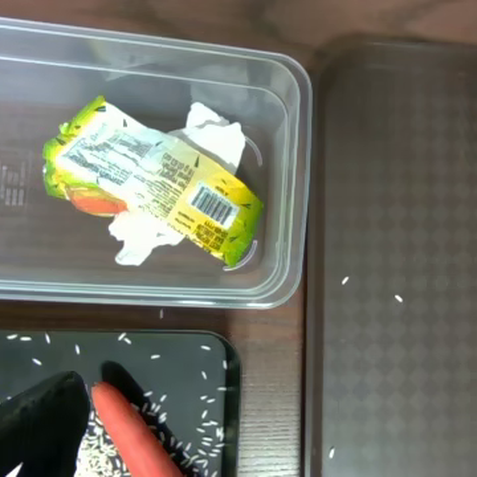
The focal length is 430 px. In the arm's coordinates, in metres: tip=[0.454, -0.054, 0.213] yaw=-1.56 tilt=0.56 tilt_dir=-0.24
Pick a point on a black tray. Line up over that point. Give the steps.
Black tray: at (437, 113)
Where the gripper would land: (243, 309)
Gap right in the picture ≈ 0.149 m
Gap up in the picture ≈ 0.152 m
Picture right, in the arm's axes = (cos(yaw), sin(yaw)) = (cos(-1.56), sin(-1.56)) = (0.011, -1.000)
Picture up, in the arm's axes = (-sin(yaw), cos(yaw)) = (1.000, 0.011)
Move = gap right * picture right + gap up * picture up = 0.149 * (0.011, -1.000) + 0.152 * (1.000, 0.011) = (0.154, -0.147) m
New position = tip + move = (0.454, -0.054) + (0.154, -0.147) = (0.608, -0.201) m
Length of the move = sqrt(0.154^2 + (-0.147)^2) = 0.213 m
Lined up before moving (within 0.02 m)? 0.213 >= 0.02, so no
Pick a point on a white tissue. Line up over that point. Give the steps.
White tissue: at (216, 137)
Where the gripper would land: (243, 309)
Gap right in the picture ≈ -0.022 m
Gap up in the picture ≈ 0.116 m
Picture right, in the arm's axes = (cos(yaw), sin(yaw)) = (cos(-1.56), sin(-1.56)) = (0.011, -1.000)
Picture up, in the arm's axes = (-sin(yaw), cos(yaw)) = (1.000, 0.011)
Move = gap right * picture right + gap up * picture up = -0.022 * (0.011, -1.000) + 0.116 * (1.000, 0.011) = (0.116, 0.023) m
New position = tip + move = (0.454, -0.054) + (0.116, 0.023) = (0.570, -0.031) m
Length of the move = sqrt(0.116^2 + 0.023^2) = 0.118 m
Lined up before moving (within 0.02 m)? 0.118 >= 0.02, so no
